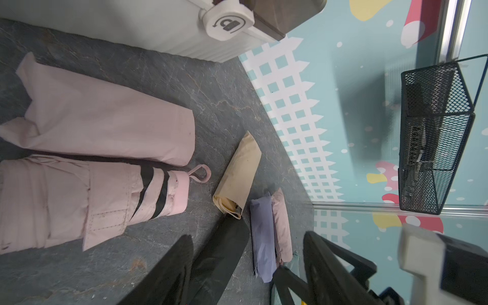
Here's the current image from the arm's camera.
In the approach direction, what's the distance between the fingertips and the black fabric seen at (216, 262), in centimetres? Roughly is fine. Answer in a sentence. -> The gripper's remaining advance to be level with the black fabric seen at (216, 262) is 9 centimetres.
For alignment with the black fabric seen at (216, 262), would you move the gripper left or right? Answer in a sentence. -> The lateral correction needed for the black fabric seen at (216, 262) is to the left.
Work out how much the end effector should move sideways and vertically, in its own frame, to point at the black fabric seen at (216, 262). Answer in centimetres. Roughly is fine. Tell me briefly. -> It's 5 centimetres left and 17 centimetres down.
